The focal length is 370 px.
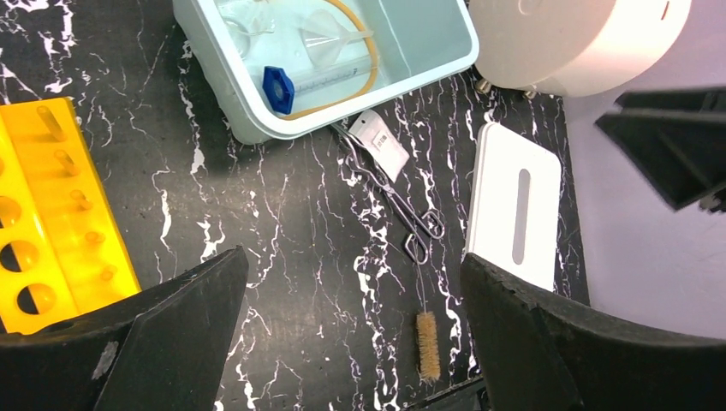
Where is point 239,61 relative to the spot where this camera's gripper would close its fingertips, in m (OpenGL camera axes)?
(-0.087, 0.131, -0.132)

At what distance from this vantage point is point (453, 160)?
1.934ft

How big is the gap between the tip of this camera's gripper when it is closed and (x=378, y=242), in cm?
35.8

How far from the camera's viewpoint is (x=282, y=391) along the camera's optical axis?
42.2cm

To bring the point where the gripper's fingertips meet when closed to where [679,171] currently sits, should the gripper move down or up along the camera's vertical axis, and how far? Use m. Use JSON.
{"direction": "up", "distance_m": 0.043}

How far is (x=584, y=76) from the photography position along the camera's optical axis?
510mm

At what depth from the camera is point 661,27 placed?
47.5 cm

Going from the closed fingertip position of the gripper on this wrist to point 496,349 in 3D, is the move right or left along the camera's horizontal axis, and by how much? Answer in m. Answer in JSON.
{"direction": "right", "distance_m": 0.043}

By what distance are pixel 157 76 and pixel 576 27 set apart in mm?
498

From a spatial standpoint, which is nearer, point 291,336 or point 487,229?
point 291,336

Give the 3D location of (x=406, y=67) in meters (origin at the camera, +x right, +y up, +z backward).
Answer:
(0.065, 0.184, -0.478)

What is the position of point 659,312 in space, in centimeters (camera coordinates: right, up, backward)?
(56.2, -19.2, -67.6)

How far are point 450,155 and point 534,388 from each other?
1.738 ft

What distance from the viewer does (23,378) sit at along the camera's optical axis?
0.169ft

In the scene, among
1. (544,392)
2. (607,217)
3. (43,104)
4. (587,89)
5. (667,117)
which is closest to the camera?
(544,392)

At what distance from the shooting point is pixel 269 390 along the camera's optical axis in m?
0.415

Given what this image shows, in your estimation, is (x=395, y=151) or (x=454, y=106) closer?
(x=395, y=151)

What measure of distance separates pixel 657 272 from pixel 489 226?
0.358m

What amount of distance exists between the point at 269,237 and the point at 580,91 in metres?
0.517

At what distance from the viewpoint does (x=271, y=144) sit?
1.445 feet

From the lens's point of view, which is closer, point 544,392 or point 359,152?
point 544,392

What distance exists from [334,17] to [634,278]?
71.8 cm

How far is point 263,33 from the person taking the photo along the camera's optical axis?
0.443 metres

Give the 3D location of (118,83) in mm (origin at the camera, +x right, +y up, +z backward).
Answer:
(-238, 125, -365)

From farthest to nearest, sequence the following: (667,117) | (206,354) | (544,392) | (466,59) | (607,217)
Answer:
(607,217), (466,59), (667,117), (206,354), (544,392)

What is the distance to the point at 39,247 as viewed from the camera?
25.5 centimetres
